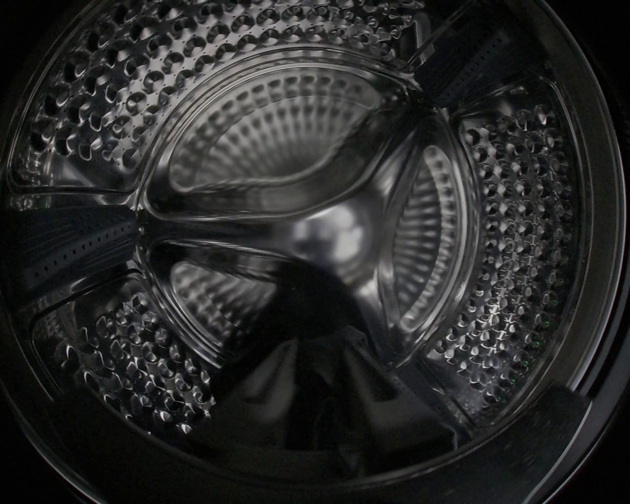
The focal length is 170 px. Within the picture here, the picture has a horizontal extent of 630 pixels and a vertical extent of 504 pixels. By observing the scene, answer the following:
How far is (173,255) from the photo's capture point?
7.41 inches

